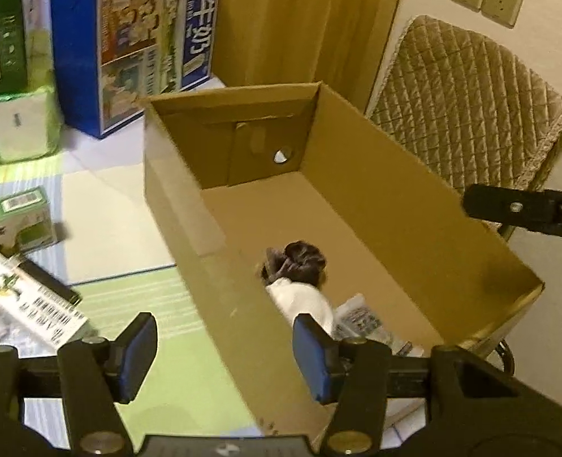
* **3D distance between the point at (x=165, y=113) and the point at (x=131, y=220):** 12.4 centimeters
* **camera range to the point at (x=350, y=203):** 49.6 centimeters
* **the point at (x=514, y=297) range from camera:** 32.0 centimeters
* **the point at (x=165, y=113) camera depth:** 40.0 centimeters
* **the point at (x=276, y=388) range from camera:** 25.3 centimeters
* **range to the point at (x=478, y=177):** 75.2 centimeters
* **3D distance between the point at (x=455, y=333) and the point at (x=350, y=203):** 19.5 centimeters
